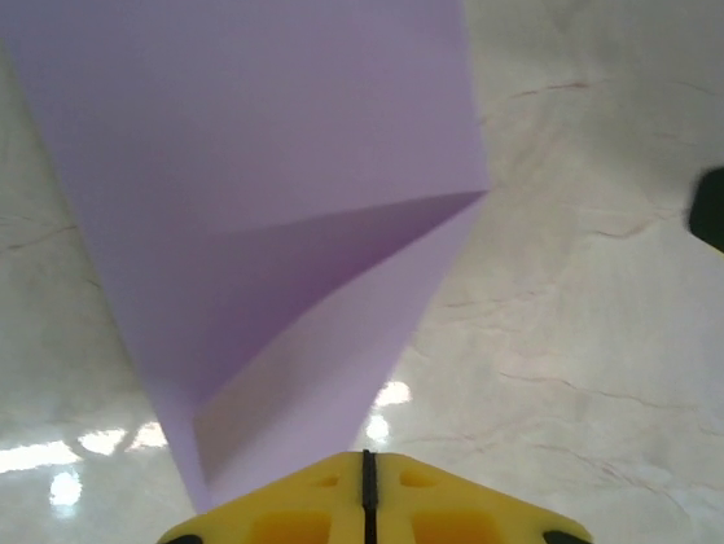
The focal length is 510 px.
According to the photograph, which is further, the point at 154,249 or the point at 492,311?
the point at 492,311

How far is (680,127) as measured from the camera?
17.0 cm

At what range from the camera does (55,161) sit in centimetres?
10.2

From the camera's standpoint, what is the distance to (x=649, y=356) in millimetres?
187

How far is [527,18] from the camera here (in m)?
0.138

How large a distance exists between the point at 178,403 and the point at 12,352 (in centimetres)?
3.6

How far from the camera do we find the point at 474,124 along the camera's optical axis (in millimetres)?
138

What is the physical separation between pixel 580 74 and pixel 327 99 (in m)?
0.079

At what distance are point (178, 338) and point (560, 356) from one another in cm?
12.1

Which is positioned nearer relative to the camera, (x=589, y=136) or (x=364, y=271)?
(x=364, y=271)

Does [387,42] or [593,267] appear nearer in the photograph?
[387,42]

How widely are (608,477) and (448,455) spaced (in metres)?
0.079

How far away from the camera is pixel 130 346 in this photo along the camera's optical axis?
0.114 m

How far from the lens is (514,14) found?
13.6 centimetres

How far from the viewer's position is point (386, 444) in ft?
0.482

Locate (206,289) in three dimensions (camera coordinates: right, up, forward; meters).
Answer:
(-0.036, -0.004, 0.118)

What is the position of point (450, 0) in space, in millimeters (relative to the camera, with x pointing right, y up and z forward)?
(22, 68, 128)

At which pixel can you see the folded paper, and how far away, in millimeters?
(271, 196), 120 millimeters
